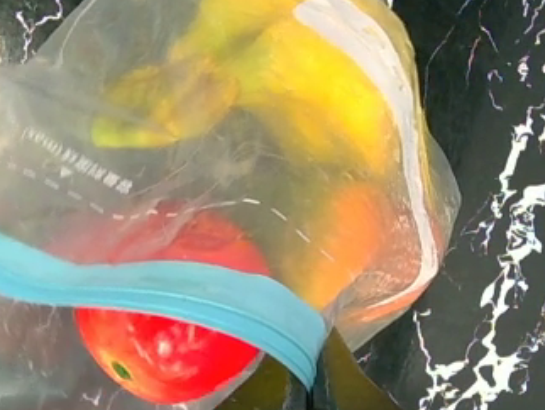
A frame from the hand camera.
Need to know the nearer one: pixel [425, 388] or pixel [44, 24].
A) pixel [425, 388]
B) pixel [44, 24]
B)

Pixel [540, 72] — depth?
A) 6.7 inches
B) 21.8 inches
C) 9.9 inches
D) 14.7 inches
D)

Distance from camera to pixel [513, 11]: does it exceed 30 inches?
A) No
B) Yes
A)

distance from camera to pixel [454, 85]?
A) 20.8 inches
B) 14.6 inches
B)

